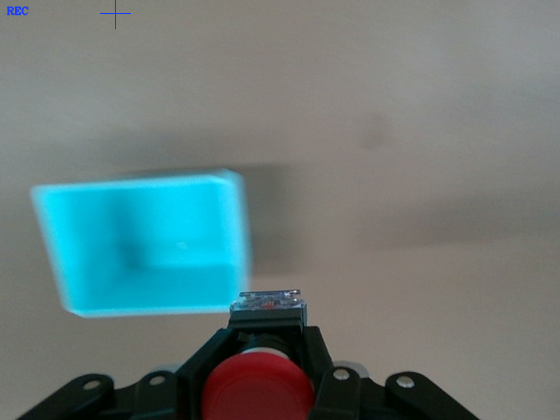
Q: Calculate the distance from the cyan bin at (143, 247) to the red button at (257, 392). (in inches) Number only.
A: 10.3
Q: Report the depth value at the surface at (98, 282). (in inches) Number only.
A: 13.0
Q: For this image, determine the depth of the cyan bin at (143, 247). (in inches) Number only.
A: 13.8
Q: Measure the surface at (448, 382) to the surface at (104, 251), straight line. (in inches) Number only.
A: 14.7
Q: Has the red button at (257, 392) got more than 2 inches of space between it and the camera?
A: Yes.
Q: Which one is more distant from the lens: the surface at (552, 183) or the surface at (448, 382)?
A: surface at (448, 382)
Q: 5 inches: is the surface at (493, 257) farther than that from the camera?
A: Yes.
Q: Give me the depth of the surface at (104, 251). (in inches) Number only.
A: 13.5
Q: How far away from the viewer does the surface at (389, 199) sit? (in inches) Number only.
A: 12.8
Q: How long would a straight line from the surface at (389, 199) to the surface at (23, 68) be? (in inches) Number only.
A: 13.2
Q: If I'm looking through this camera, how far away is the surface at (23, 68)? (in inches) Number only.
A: 12.3
